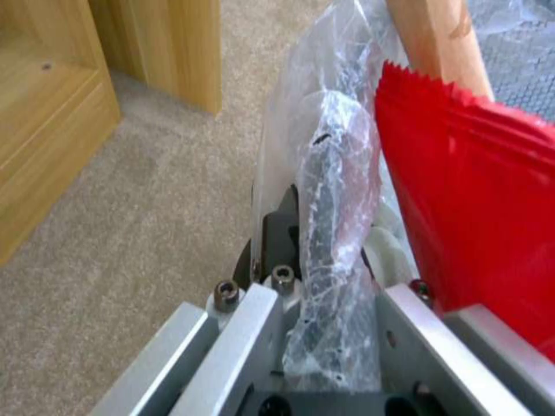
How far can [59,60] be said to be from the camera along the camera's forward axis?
0.461m

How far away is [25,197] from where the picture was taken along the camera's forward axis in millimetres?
394

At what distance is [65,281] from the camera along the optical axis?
1.268 feet

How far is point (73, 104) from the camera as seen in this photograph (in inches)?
17.24

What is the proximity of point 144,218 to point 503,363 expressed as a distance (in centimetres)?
46.1

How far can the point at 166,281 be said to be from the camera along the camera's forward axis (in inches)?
16.03

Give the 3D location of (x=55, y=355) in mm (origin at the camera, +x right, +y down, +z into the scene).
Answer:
(-268, 135, 346)

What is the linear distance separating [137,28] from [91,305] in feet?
1.217

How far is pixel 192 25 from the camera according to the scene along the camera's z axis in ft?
1.560

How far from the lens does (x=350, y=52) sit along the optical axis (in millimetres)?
111

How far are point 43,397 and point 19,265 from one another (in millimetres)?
145

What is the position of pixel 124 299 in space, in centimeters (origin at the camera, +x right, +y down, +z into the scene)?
(-20.6, 9.3, 38.8)

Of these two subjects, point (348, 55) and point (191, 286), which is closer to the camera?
point (348, 55)

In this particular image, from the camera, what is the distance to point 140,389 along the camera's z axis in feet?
0.203

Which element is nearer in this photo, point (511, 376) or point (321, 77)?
point (511, 376)

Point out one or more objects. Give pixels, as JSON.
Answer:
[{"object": "wooden stick", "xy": [439, 46]}, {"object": "red wrapper", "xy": [480, 190]}]

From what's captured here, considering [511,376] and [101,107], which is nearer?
[511,376]

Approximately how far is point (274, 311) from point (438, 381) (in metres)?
0.042
